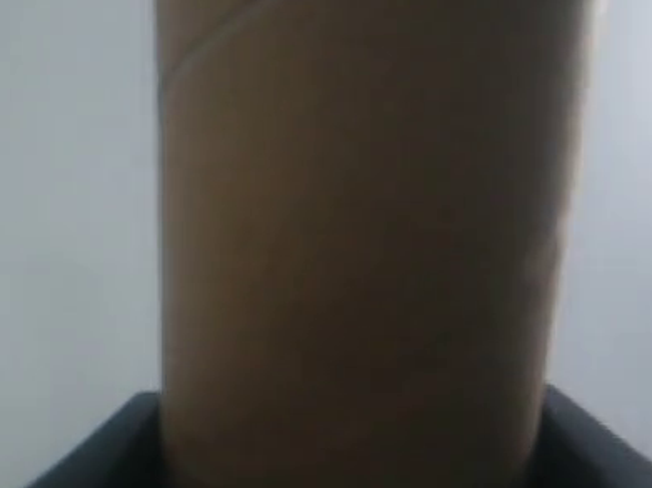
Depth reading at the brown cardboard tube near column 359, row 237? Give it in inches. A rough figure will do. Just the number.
3

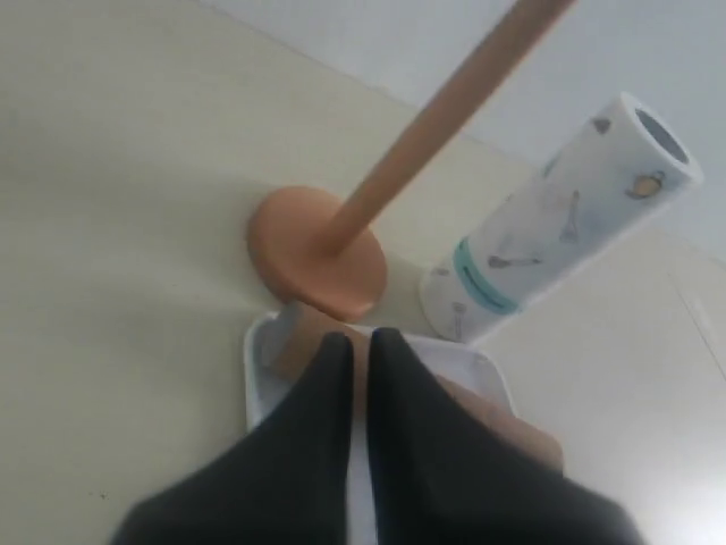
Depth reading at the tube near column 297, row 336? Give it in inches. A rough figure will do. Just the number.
14

